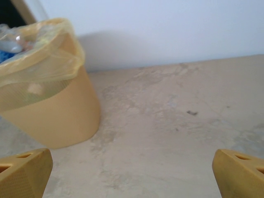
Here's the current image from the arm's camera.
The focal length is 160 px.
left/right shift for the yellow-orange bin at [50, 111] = left: 200 mm
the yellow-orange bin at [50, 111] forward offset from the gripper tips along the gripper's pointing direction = 264 mm
